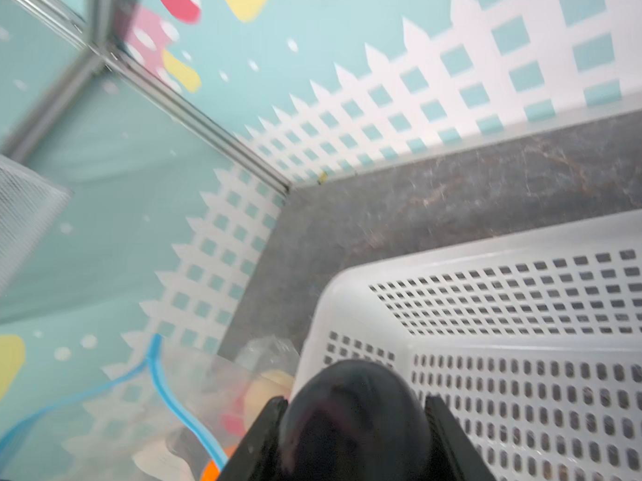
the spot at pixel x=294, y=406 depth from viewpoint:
3.0 in.
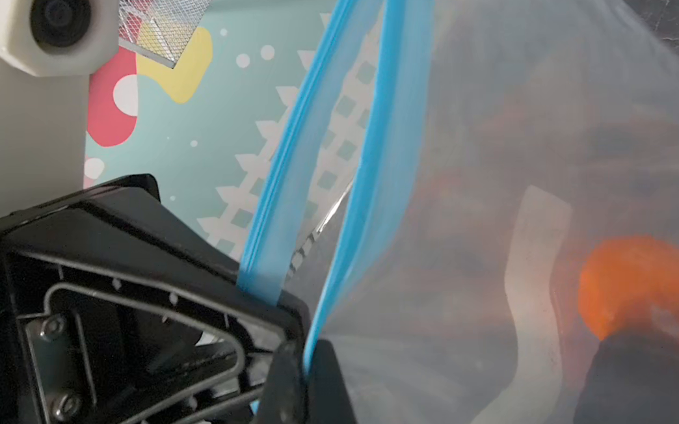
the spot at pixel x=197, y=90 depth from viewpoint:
23.4 in.
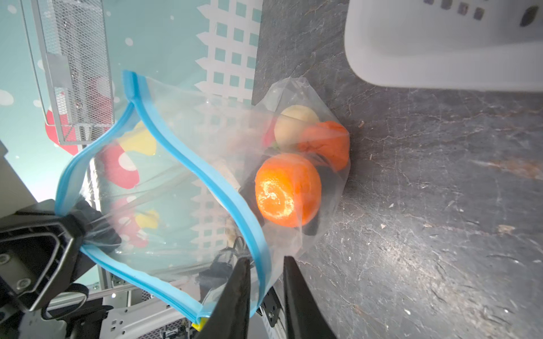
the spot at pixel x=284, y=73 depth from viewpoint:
15.4 in.
